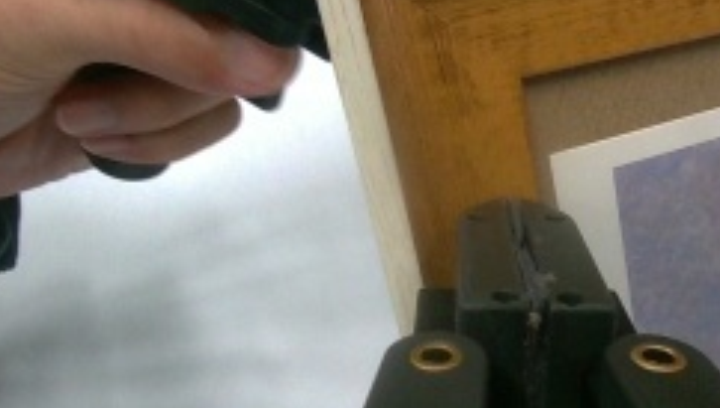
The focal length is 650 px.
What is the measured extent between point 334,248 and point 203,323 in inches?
2.59

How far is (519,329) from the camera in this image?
7.6cm

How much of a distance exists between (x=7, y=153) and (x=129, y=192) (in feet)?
0.579

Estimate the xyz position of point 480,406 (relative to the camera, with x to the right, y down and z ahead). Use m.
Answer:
(0.012, 0.020, 0.063)

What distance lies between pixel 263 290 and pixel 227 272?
23mm

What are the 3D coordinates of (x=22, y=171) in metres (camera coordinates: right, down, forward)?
(-0.095, -0.009, 0.196)

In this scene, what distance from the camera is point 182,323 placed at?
290 mm

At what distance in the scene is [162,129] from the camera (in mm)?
186

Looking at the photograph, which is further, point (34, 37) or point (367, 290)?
point (367, 290)

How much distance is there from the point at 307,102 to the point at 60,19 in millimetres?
257

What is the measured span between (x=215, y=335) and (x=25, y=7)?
0.165 meters

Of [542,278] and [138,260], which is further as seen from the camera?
[138,260]

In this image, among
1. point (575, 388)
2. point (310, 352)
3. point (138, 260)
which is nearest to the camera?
point (575, 388)

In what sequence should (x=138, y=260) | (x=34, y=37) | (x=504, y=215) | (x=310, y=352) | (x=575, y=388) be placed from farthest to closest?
(x=138, y=260), (x=310, y=352), (x=34, y=37), (x=504, y=215), (x=575, y=388)

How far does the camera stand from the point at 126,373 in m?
0.276

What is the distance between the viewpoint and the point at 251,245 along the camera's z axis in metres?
0.317

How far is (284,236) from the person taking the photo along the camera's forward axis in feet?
1.043

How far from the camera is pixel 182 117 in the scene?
182mm

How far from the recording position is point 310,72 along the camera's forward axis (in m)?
0.425

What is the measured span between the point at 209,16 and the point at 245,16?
0.011 m

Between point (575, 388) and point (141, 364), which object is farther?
point (141, 364)

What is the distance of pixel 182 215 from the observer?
0.343 metres

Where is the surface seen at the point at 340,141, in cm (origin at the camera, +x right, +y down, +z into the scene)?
(-0.9, -3.5, 36.7)
